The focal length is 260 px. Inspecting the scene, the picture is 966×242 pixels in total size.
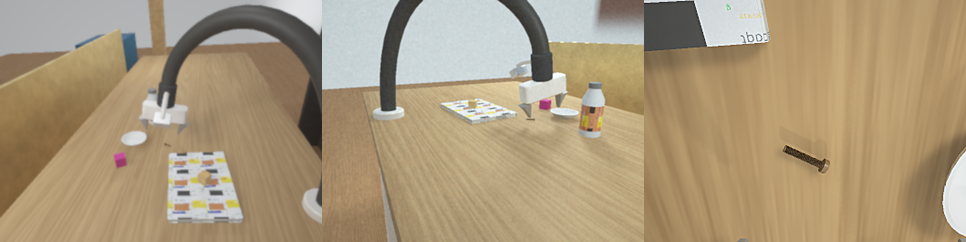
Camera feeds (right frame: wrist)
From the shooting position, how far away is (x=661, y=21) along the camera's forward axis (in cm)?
10.5

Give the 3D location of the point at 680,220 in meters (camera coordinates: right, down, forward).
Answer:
(-0.065, 0.054, 0.151)

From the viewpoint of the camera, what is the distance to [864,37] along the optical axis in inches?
4.61

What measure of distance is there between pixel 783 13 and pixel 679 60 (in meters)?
0.047

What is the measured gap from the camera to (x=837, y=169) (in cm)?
14.1

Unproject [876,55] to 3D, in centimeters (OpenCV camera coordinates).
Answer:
(3.3, -3.0, 12.0)

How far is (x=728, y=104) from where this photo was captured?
128 millimetres

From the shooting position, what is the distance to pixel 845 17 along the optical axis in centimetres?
11.4

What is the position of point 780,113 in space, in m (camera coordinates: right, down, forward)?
(-0.011, -0.003, 0.130)

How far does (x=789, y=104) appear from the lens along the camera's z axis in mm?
128

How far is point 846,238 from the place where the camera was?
160mm

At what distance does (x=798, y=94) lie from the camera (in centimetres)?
12.6

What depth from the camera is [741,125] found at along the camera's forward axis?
0.132 m
